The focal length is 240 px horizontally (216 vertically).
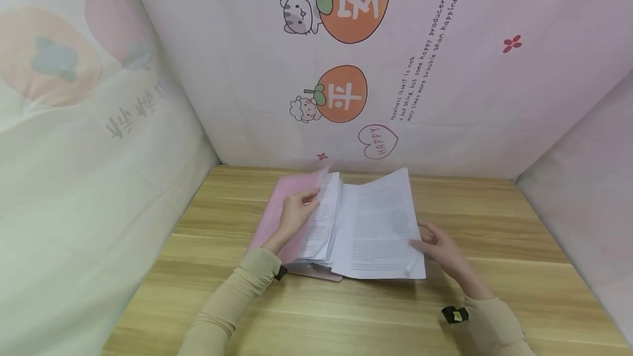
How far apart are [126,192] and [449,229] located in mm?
781

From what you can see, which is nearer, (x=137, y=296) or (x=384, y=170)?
(x=137, y=296)

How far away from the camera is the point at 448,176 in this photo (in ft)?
2.550

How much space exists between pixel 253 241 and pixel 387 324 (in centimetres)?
35.8

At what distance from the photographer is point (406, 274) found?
47.1cm

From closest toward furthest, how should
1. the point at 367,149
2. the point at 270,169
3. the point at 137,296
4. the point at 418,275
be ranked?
the point at 418,275, the point at 137,296, the point at 367,149, the point at 270,169

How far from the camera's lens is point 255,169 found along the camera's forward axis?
2.711ft

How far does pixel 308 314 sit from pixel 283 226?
8.69 inches

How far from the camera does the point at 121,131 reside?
1.601 feet

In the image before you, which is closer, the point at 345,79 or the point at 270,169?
the point at 345,79

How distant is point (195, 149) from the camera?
73.9 centimetres

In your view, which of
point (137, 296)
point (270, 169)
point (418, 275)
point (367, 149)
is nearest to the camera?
point (418, 275)

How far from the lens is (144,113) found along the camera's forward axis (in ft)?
1.785

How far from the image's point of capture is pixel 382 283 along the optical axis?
53.8cm

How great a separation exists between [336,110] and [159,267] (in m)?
0.618

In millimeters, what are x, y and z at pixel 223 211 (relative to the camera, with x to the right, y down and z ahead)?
(-255, 111, 686)

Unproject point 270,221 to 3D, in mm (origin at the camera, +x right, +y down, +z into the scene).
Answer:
(-109, 135, 646)

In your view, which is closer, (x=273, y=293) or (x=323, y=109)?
(x=273, y=293)

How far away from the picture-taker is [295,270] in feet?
1.784

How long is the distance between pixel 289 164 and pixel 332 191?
0.212 metres

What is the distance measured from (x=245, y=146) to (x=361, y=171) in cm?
39.2

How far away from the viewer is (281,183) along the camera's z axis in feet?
2.428

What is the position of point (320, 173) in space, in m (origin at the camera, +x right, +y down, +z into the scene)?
(0.030, -0.012, 0.698)
